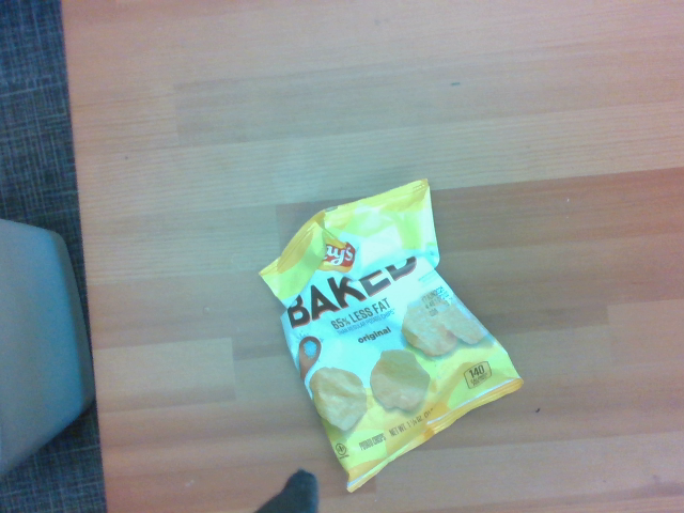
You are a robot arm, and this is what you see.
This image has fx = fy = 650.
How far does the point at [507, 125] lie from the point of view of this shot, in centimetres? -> 46.7 cm
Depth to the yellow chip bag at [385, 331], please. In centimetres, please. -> 43.3 cm
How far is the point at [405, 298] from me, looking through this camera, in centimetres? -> 43.3 cm
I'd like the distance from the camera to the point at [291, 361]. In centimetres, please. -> 46.5 cm
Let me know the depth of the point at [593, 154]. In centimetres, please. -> 46.6 cm
